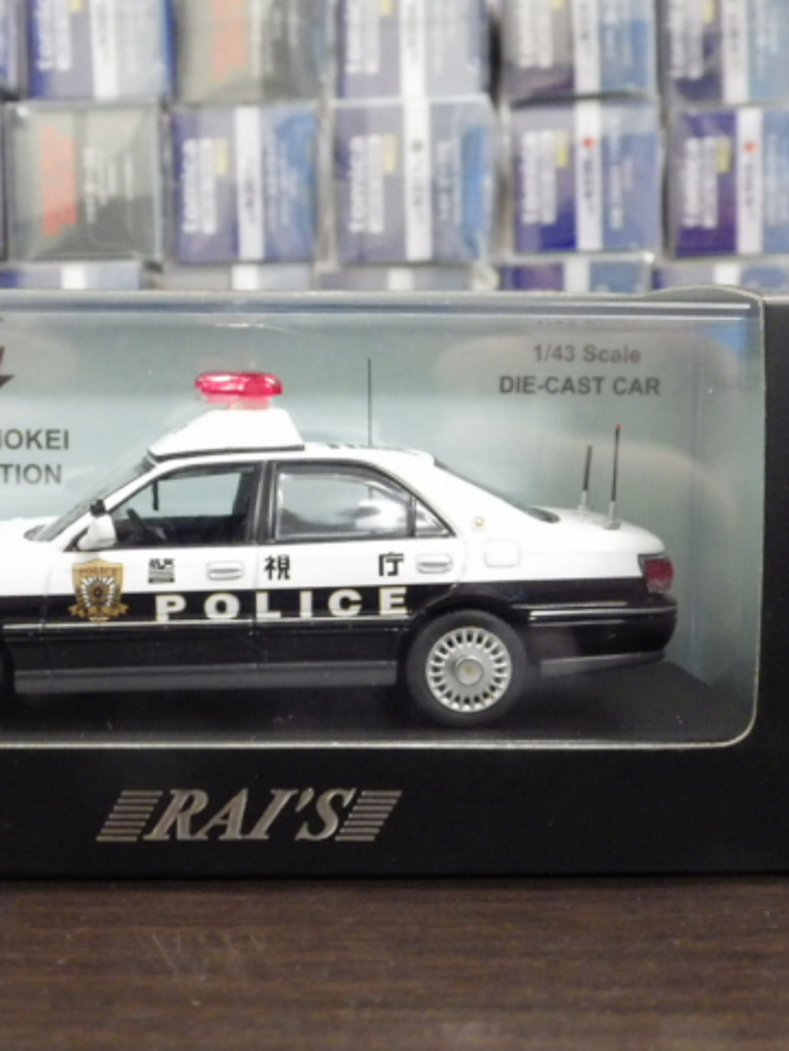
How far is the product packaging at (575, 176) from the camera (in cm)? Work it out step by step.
Edges: (591, 98), (590, 251)
Real span ≈ 4.5 cm
Span in the image = √((591 - 590)² + (251 - 98)²) = 153 px
Focal length ≈ 1660 px
Depth = focal length · real span / span in the image = 1660 · 4.5 / 153 = 48.8 cm
